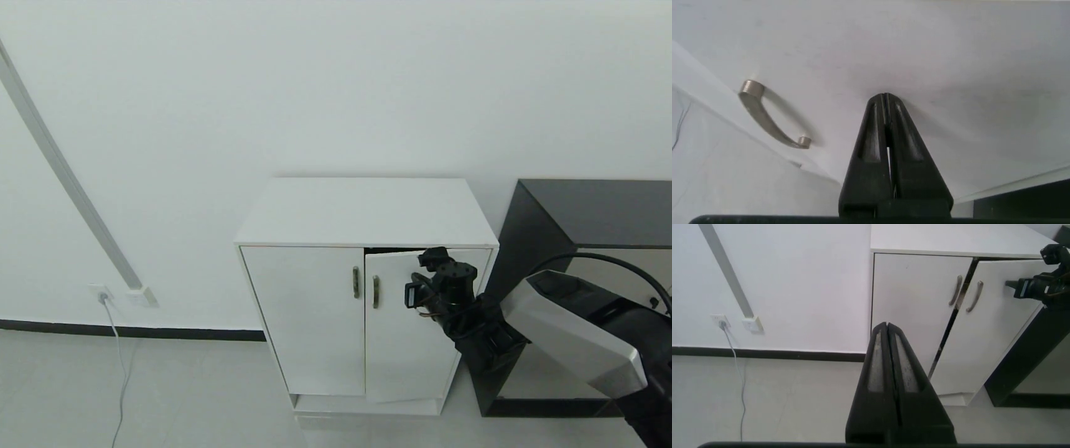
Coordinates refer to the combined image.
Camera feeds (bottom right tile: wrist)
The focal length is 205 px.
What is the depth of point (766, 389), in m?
1.017
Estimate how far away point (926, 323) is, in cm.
61.5
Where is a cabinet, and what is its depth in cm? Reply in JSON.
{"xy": [921, 298], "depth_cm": 54.8}
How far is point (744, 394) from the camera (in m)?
0.995
